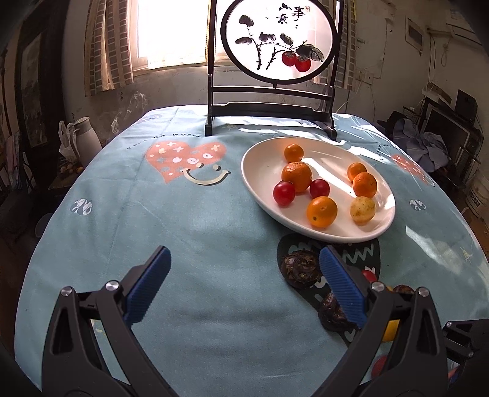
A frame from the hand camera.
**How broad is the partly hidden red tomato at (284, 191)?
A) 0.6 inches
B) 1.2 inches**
B) 1.2 inches

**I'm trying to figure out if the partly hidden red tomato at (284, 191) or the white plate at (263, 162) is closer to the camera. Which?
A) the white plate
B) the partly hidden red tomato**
B) the partly hidden red tomato

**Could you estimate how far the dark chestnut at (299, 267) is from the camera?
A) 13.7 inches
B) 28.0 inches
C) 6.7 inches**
C) 6.7 inches

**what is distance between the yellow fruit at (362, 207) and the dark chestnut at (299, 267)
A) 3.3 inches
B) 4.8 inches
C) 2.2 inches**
B) 4.8 inches

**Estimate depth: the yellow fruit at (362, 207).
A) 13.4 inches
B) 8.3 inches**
B) 8.3 inches

